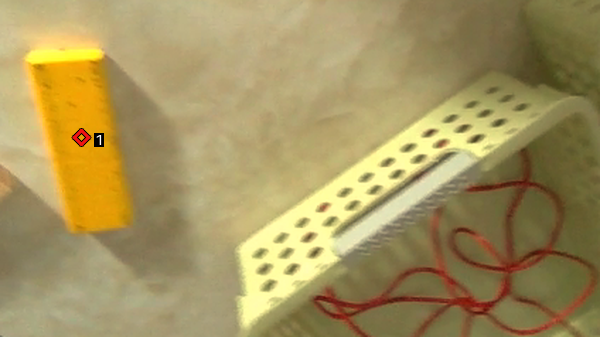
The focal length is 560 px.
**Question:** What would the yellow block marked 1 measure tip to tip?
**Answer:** 9.2 centimeters

